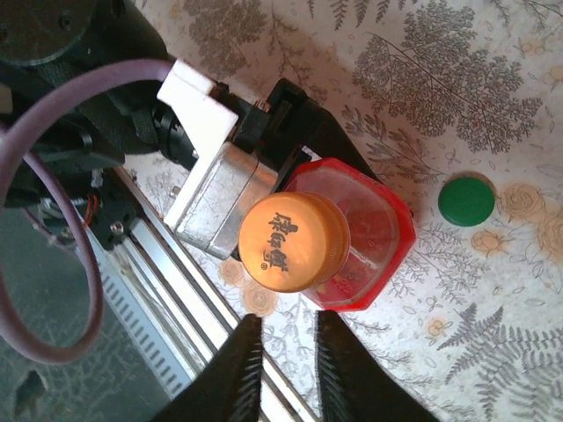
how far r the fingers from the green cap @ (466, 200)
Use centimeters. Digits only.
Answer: 23.0
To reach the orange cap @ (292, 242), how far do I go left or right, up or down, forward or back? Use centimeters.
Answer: right 0.1, up 2.3 and forward 0.9
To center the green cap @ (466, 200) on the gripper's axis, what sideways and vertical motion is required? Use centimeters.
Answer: right 14.3 and down 4.1
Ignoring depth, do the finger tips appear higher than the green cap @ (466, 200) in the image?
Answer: no
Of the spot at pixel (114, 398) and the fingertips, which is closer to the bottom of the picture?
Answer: the spot at pixel (114, 398)
